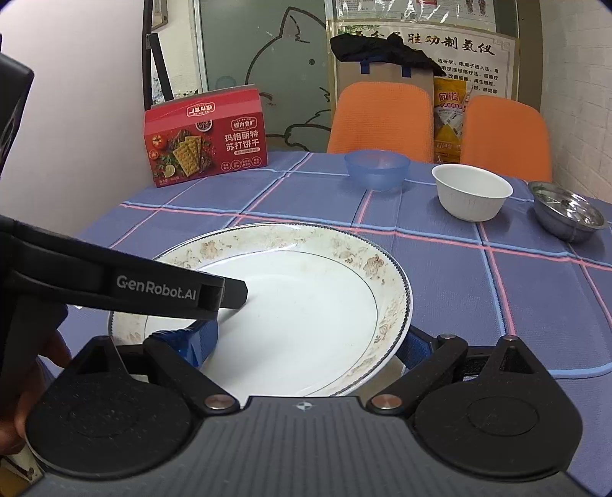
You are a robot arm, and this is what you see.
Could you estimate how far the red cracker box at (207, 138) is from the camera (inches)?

18.6 in.

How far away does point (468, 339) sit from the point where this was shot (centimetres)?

Around 18.4 cm.

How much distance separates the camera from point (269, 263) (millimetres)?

Point (269, 263) sits about 196 mm away.

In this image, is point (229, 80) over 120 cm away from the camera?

Yes.

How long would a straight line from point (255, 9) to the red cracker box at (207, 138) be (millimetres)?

Close to 1334 mm.

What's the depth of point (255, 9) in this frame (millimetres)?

About 1158 mm.

